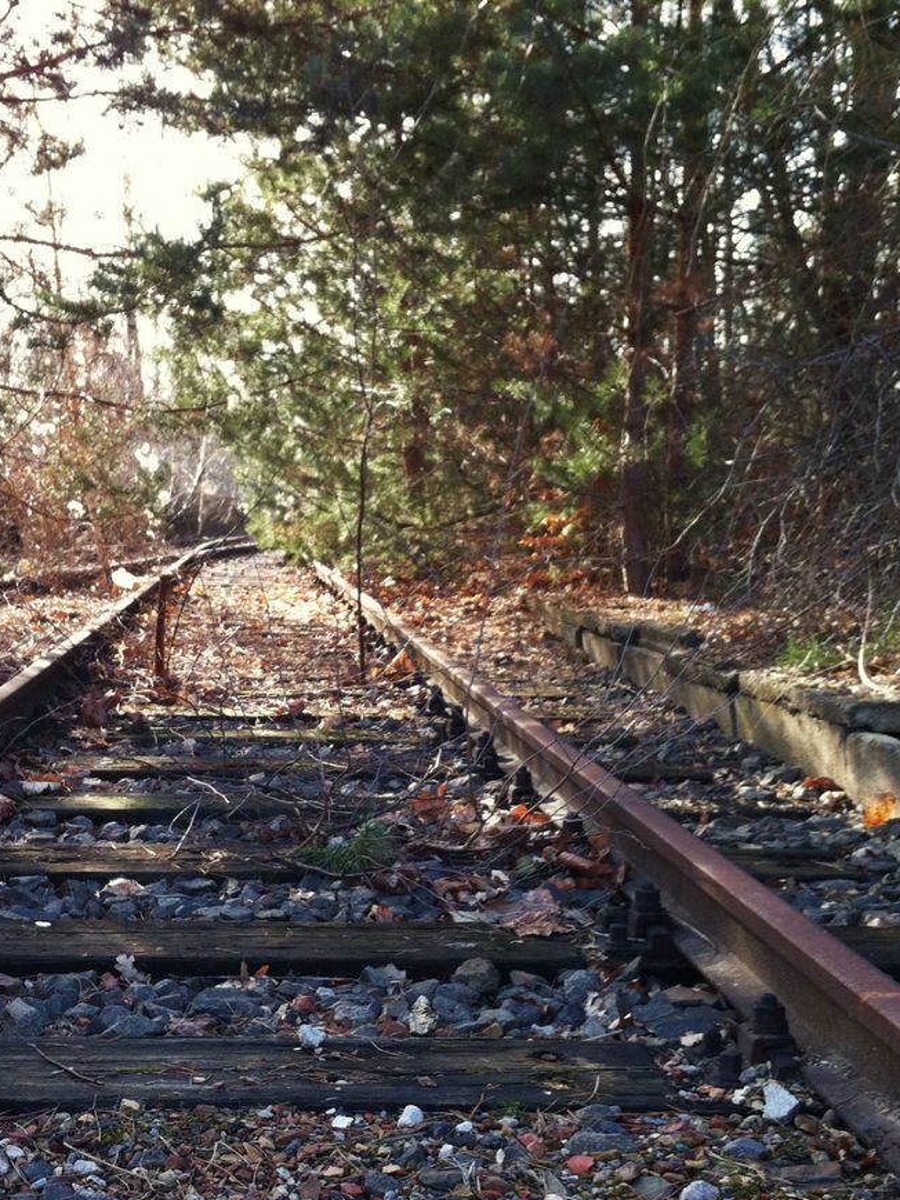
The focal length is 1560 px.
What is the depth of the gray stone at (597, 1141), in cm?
273.6
